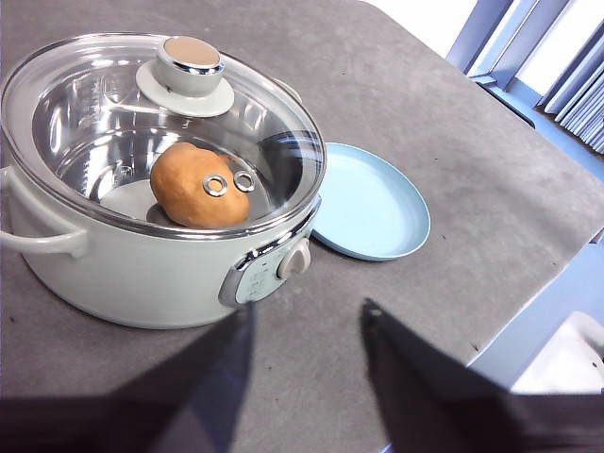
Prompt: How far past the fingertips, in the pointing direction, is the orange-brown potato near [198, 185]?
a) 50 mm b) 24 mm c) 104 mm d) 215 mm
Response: d

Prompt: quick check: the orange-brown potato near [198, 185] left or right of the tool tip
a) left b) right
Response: a

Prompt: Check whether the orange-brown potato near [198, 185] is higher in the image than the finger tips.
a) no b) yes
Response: b

